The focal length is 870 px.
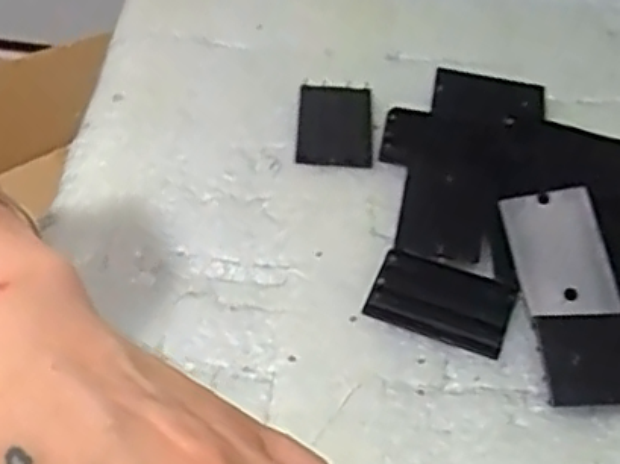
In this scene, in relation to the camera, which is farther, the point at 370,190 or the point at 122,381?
the point at 370,190

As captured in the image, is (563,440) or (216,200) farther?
(216,200)

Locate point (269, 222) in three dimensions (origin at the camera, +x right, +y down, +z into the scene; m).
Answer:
(-0.018, -0.004, 0.375)

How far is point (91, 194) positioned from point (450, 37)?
216mm

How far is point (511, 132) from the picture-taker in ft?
1.319

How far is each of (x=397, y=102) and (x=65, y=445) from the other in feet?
0.845

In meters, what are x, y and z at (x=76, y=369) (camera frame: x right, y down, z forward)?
(-0.064, 0.038, 0.237)

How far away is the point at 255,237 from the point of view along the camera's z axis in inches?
14.46

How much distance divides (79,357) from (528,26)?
1.107 feet

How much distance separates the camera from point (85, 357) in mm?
242

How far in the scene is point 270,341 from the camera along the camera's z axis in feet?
1.096

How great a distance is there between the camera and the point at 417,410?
31.8cm

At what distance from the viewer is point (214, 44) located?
1.485ft

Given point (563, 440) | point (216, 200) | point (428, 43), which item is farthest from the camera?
point (428, 43)

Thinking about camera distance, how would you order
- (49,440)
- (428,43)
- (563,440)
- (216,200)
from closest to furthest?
(49,440), (563,440), (216,200), (428,43)

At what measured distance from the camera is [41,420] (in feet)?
0.739

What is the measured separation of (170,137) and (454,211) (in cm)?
13.6

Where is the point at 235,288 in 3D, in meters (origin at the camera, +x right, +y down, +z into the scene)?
(-0.030, 0.023, 0.349)

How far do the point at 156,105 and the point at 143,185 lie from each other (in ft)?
0.193

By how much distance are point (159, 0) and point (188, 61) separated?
0.052 metres

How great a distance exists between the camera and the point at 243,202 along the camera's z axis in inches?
15.01

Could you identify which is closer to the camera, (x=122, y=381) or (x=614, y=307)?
(x=122, y=381)

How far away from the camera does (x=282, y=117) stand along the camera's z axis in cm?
42.3
